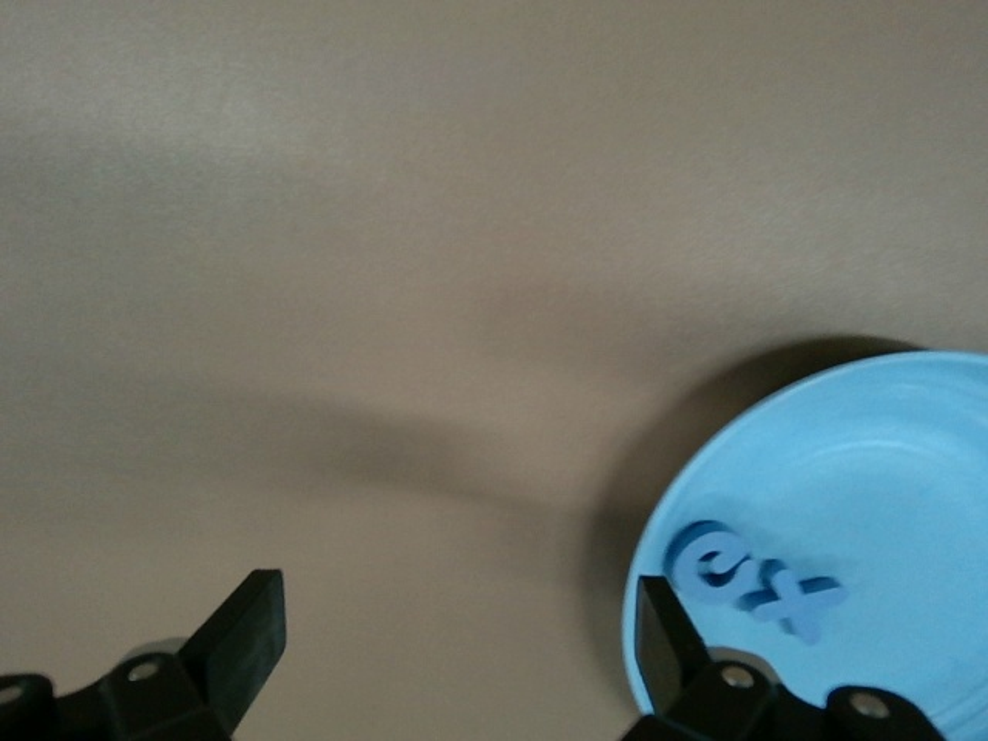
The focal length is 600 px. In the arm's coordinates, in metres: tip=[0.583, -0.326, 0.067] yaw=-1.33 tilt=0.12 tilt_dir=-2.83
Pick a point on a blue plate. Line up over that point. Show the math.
Blue plate: pixel (849, 479)
Spot straight below the gripper: (470, 497)
Offset right in the picture ≈ 0.147 m
Offset up in the picture ≈ 0.005 m
Picture right, in the arm's axes = (cos(yaw), sin(yaw)) = (cos(-1.33), sin(-1.33)) = (0.238, -0.971)
Picture up, in the arm's axes = (-sin(yaw), cos(yaw)) = (0.971, 0.238)
Move = offset right * picture right + offset up * picture up = 0.147 * (0.238, -0.971) + 0.005 * (0.971, 0.238) = (0.040, -0.142) m
New position = tip + move = (0.583, -0.326) + (0.040, -0.142) = (0.623, -0.468) m
Distance to move = sqrt(0.040^2 + (-0.142)^2) = 0.148 m
Lined up before the move (within 0.02 m)? 0.148 >= 0.02, so no
